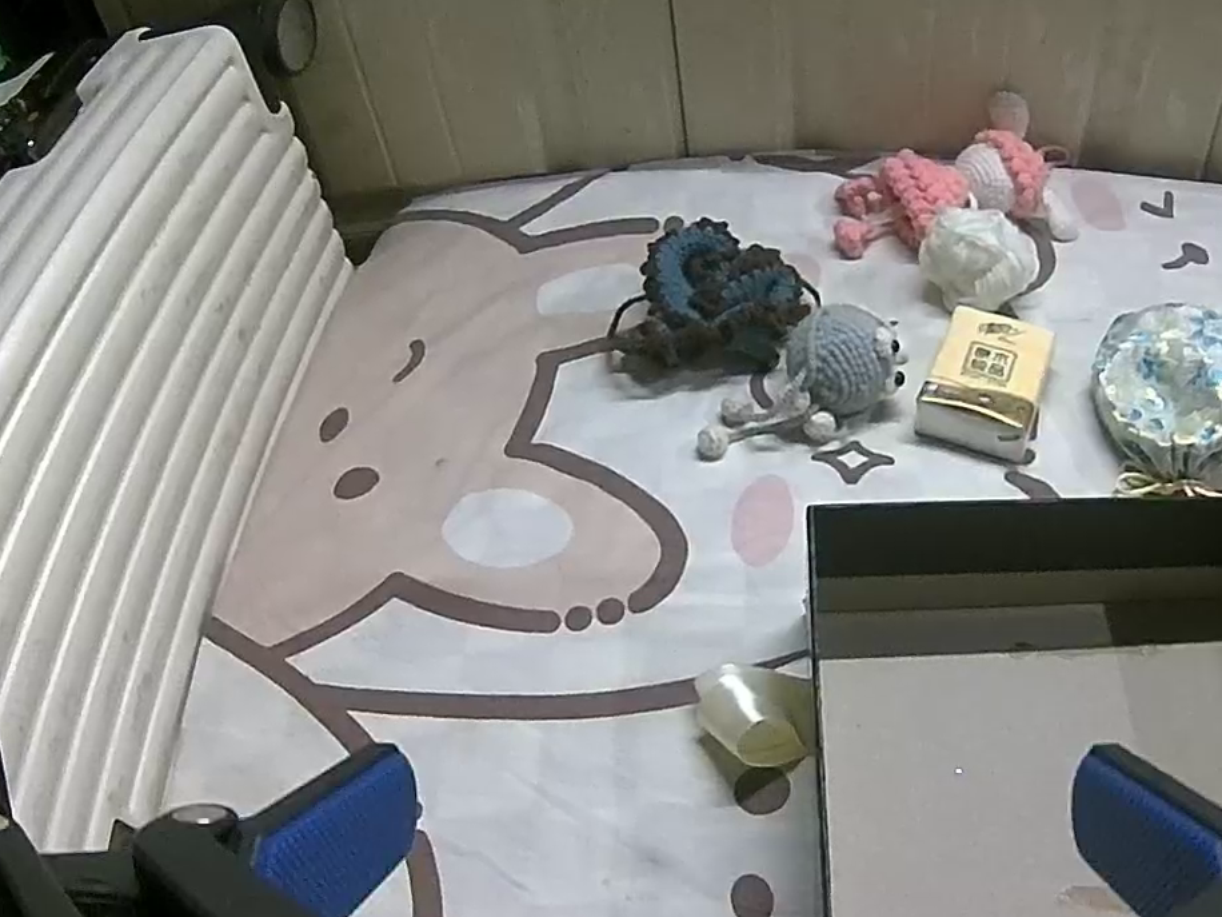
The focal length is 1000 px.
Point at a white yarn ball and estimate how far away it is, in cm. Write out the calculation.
Position in the image: (979, 255)
Edge pixels: (935, 218), (1015, 297)
Apparent size = √((1015 − 935)² + (297 − 218)²) = 112 px
Physical size ≈ 5.9 cm
Distance from the camera = focal length × physical size ÷ apparent size = 1000 × 5.9 ÷ 112 = 52.7 cm
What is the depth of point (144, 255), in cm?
38.2
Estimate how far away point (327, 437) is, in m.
0.501
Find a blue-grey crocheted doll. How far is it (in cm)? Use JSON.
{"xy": [838, 358], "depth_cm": 44.9}
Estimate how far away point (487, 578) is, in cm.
43.6
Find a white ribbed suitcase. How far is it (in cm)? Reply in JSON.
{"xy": [75, 406], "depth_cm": 34.1}
